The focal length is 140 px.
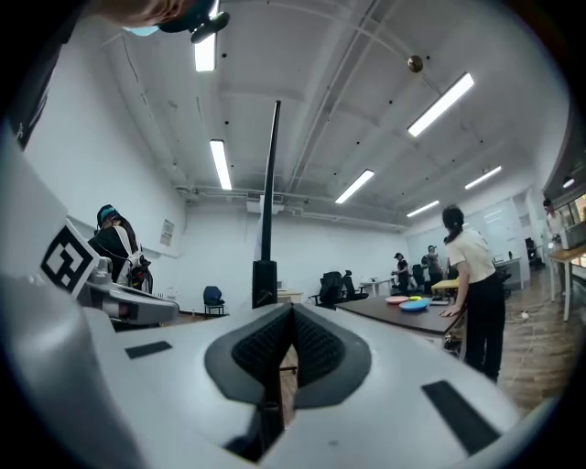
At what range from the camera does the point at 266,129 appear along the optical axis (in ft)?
6.623

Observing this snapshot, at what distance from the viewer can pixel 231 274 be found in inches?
128.59

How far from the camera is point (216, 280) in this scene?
3.110 meters

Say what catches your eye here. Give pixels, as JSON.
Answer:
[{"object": "post", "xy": [270, 184]}]

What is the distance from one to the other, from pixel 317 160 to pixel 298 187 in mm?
1073

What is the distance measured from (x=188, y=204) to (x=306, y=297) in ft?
13.696

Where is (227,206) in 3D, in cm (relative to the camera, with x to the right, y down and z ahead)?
(-193.7, -82.1, 368.3)

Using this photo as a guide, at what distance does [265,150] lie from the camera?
8.054ft

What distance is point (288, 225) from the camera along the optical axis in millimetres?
3956

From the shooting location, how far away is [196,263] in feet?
10.051

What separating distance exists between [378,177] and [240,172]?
3.639 metres

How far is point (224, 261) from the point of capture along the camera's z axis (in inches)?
129.99

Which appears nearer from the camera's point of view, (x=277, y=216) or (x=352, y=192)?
(x=352, y=192)

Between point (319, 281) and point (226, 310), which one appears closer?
point (226, 310)

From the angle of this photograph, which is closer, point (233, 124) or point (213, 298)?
point (233, 124)

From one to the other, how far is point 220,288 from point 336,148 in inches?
164.99

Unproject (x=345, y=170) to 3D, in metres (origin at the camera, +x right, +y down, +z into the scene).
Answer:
(1.271, -1.624, 3.187)

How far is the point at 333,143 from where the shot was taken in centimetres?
241.6
